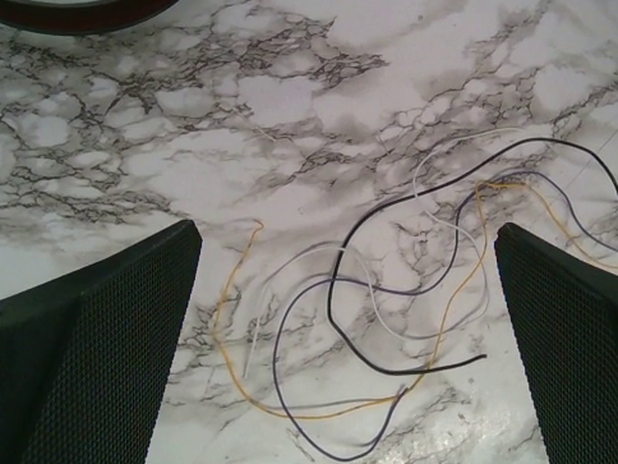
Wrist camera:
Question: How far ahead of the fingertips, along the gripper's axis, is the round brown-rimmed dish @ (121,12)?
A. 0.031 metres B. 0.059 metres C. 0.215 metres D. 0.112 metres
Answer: C

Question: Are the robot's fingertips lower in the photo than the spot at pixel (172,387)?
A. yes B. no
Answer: B

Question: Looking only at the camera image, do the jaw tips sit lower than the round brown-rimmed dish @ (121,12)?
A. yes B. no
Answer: A

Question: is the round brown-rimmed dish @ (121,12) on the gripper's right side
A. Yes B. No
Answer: B

